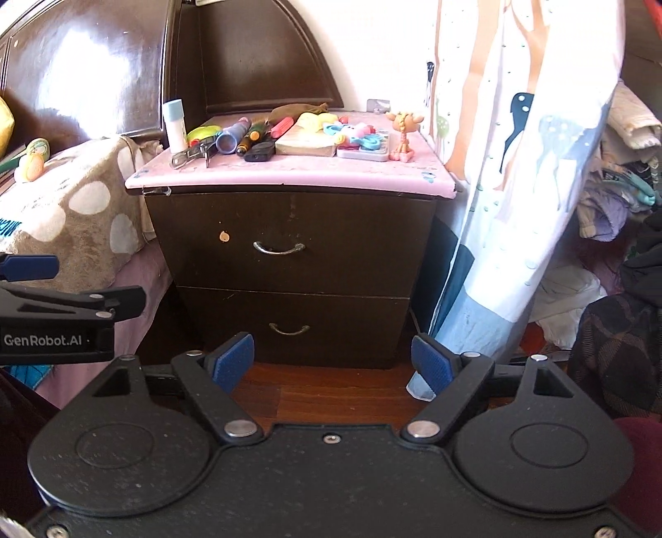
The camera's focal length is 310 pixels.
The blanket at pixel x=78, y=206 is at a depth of 34.1cm.
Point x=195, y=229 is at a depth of 43.2cm.
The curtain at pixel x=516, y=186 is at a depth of 26.7cm.
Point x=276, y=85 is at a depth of 59.9cm.
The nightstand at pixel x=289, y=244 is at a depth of 44.4cm.
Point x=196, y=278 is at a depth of 50.2cm.
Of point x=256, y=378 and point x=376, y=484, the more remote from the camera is point x=256, y=378.
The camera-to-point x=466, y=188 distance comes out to 37.3cm.
